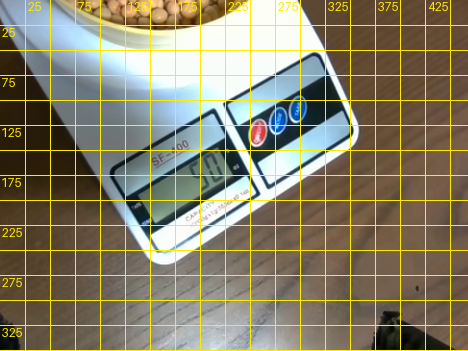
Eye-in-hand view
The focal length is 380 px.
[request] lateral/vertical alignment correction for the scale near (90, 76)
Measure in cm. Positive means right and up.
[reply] [-5.3, +4.7]
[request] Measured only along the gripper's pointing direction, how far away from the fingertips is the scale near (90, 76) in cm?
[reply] 12.7
